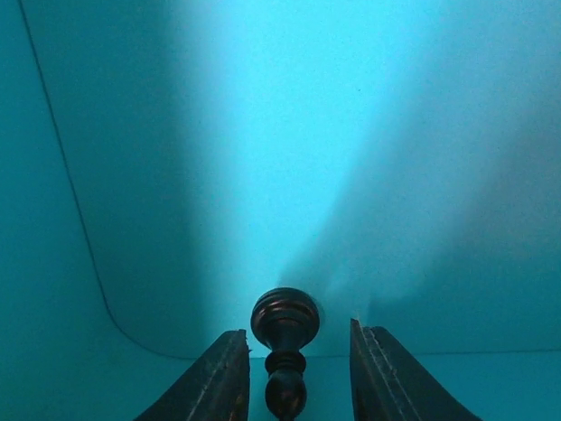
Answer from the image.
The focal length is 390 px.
Input: Which one is less deep in the scene, pixel (1, 282) or pixel (296, 350)? Return JSON.
Output: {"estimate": "pixel (1, 282)"}
Input: Identify whichever of pixel (181, 139) and pixel (426, 305) lies farther from the camera. Return JSON.
Output: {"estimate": "pixel (426, 305)"}
Input: I want to know how far pixel (79, 308) is from the camera. In millimetres, please. Return JSON.
Output: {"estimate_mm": 100}
Input: camera to pixel (521, 395) distance pls
In millimetres, please. Return JSON.
Output: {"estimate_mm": 107}
Input: Straight-line distance, pixel (181, 139) to pixel (521, 395), in millimetres? Return JSON.
Output: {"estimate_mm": 117}
